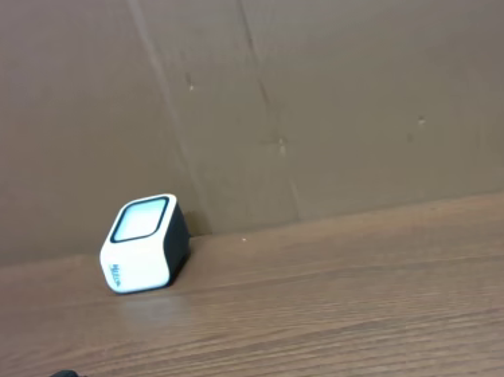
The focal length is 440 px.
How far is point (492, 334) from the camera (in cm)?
35.6
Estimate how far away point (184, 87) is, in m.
0.597
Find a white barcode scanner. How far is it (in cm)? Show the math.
Pixel: (145, 248)
Edges: (101, 252), (188, 235)
Apparent size = sqrt((188 - 101)^2 + (252 - 235)^2) = 89 px
True size: about 11.6 cm
Depth = focal length * true size / apparent size = 440 * 11.6 / 89 = 57.3 cm
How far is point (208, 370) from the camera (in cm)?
39.7
